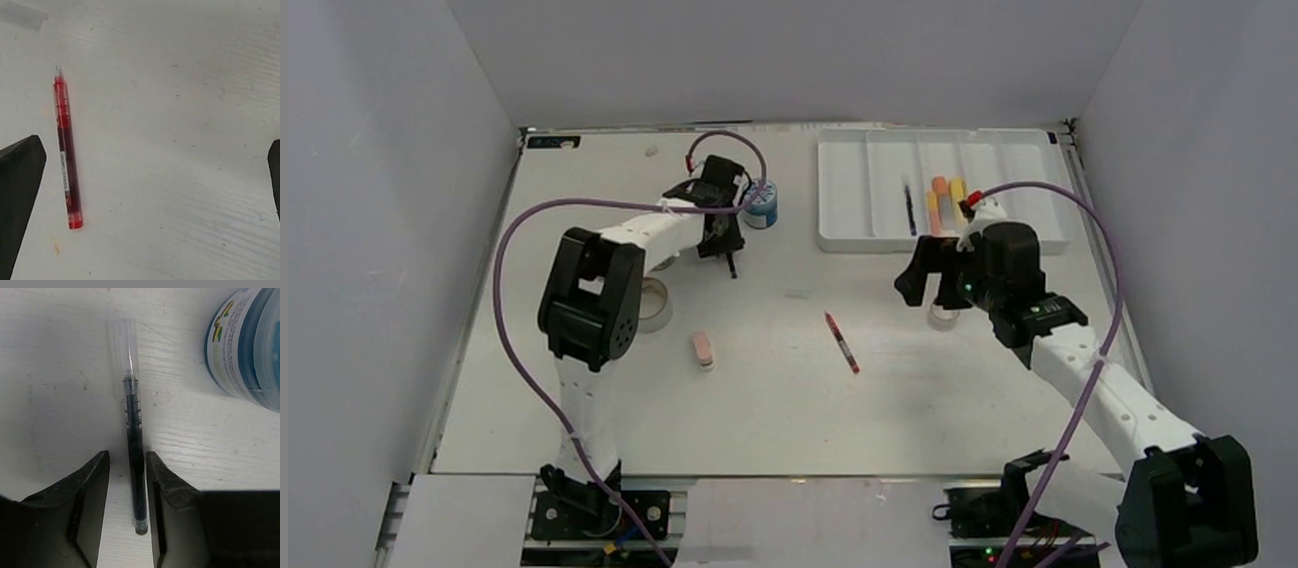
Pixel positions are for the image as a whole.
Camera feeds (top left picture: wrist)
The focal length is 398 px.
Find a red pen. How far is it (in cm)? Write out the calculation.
Location: (66, 155)
Endpoints: (57, 68), (76, 228)
Apparent size = √((76 − 57)² + (228 − 68)²) = 161 px
Real size ≈ 12.4 cm
Distance from the camera = focal length × real size ÷ apparent size = 398 × 12.4 ÷ 161 = 30.7 cm
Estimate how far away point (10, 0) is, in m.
0.331
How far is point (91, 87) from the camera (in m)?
0.301
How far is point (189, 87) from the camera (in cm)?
27.6
